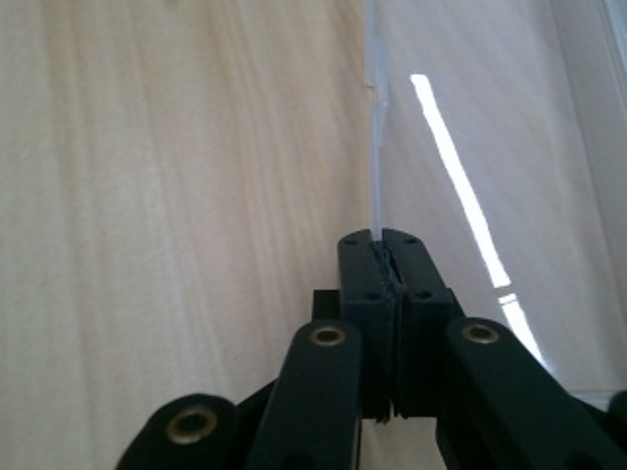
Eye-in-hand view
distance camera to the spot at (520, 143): 5.1 in
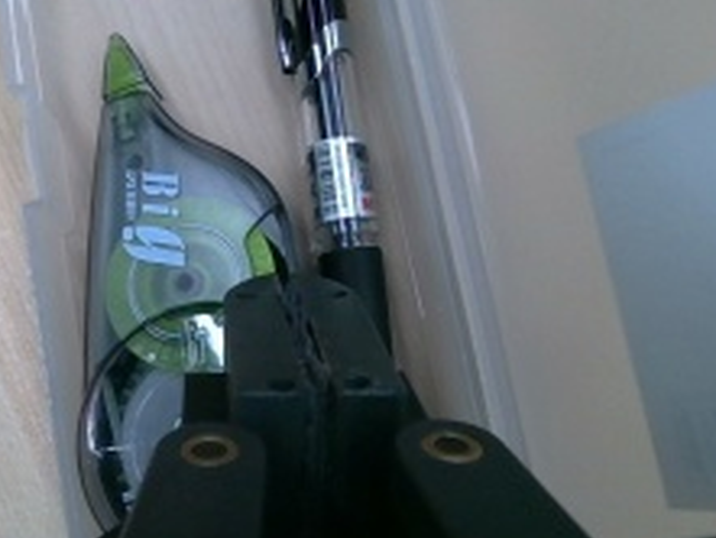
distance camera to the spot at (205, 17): 5.7 in
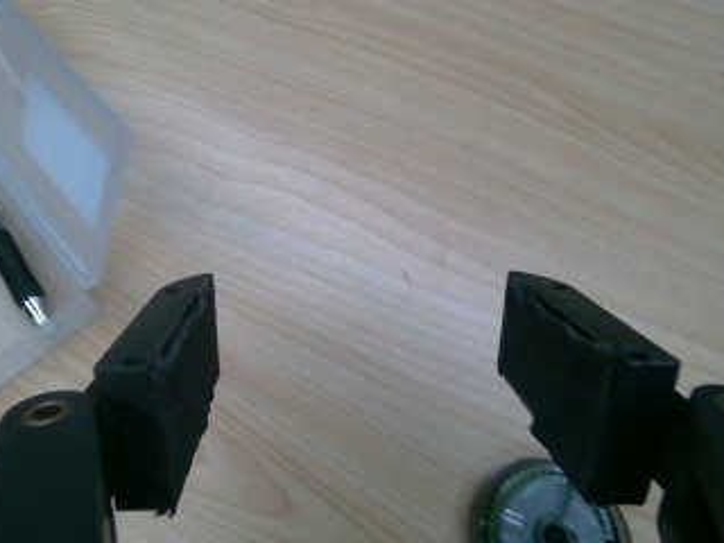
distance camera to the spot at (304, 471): 7.0 in
